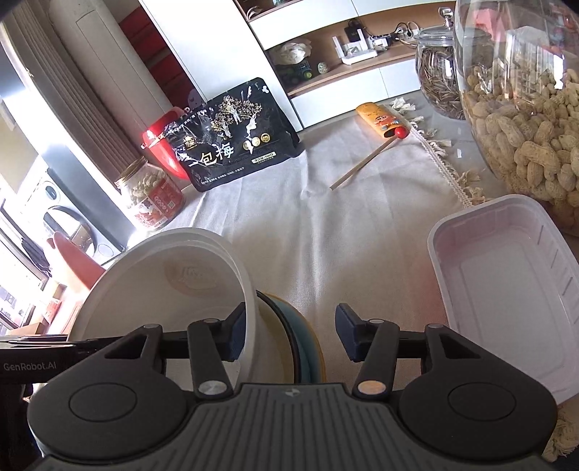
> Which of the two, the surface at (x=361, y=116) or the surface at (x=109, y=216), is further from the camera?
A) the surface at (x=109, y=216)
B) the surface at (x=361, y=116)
A
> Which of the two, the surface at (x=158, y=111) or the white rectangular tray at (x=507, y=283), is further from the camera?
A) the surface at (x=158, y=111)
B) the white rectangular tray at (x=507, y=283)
A
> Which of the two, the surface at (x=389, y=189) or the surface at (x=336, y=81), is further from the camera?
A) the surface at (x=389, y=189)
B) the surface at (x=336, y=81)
B
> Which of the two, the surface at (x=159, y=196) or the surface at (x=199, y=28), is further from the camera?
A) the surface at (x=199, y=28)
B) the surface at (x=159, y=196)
A
